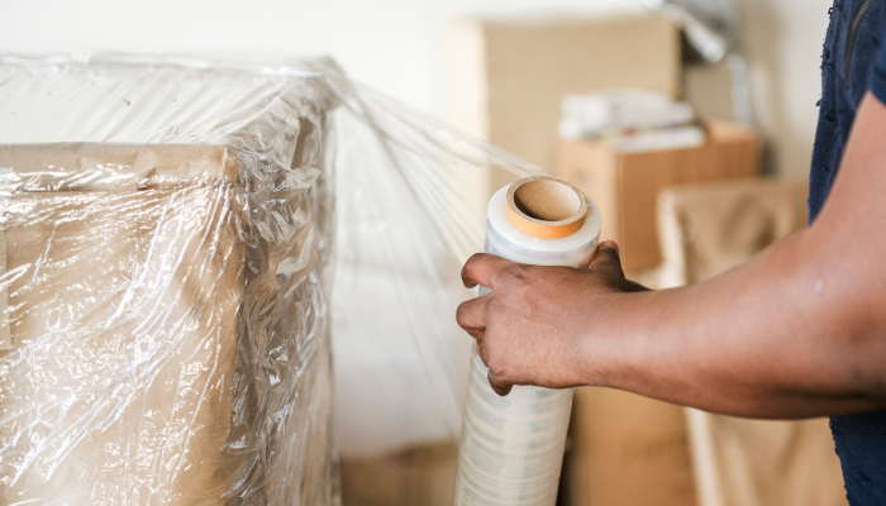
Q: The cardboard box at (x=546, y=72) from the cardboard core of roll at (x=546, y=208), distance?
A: Approximately 1063 mm
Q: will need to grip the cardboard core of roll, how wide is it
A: Approximately 58 mm
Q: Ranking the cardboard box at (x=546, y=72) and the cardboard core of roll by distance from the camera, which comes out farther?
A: The cardboard box
